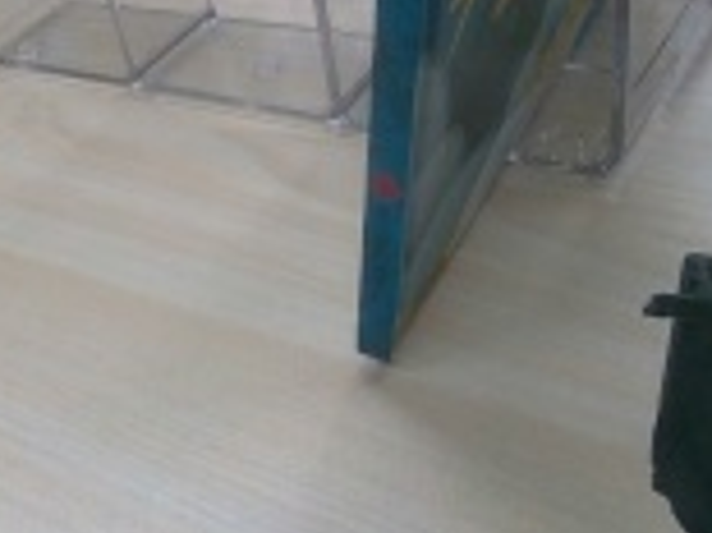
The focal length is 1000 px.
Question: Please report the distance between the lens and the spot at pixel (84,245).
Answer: 27.3 centimetres

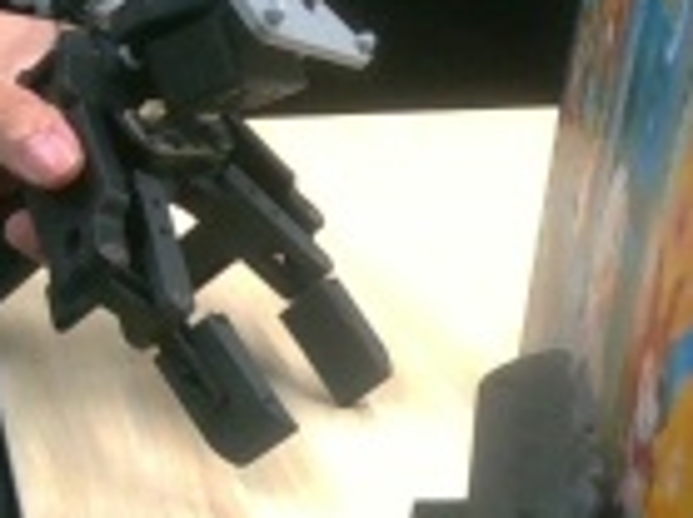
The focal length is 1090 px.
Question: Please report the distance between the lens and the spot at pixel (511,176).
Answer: 56.3 centimetres

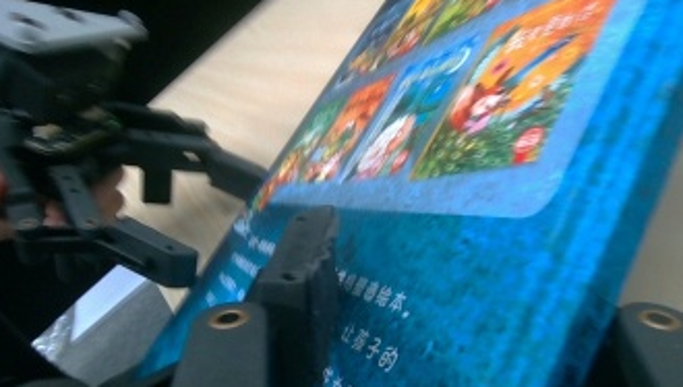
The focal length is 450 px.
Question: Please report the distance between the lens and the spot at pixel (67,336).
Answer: 143.3 centimetres

